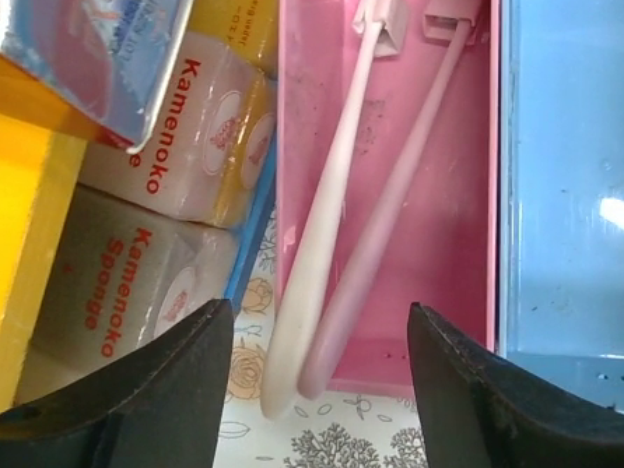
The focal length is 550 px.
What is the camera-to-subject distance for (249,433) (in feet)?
0.898

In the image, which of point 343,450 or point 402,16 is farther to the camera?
point 343,450

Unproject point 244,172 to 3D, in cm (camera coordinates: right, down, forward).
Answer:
(-2.9, -2.7, 24.1)

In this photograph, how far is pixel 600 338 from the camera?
0.714 ft

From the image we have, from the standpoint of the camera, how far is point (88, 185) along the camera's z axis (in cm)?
22.5

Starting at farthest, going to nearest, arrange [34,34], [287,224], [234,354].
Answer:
[234,354], [287,224], [34,34]

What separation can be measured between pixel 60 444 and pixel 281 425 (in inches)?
8.91

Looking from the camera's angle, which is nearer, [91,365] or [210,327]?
[210,327]

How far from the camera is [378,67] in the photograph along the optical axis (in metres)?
0.248

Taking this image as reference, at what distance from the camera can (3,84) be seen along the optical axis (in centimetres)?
10.6

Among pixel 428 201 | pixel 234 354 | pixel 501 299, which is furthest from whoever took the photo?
pixel 234 354

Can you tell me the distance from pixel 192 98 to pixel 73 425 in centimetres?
16.4

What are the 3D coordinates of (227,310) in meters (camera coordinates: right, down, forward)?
(-0.022, 0.020, 0.144)

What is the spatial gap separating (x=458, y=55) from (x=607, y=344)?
0.132m

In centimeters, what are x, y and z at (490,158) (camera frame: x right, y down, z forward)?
(5.5, -2.3, 16.8)

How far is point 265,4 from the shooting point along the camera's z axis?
23.0cm

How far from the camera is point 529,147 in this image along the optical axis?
0.749 feet

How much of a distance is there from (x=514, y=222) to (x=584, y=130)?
1.83 inches

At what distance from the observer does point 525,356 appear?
22.2 centimetres

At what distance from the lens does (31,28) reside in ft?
0.295

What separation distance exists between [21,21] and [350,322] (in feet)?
0.416

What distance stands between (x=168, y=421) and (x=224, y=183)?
152mm
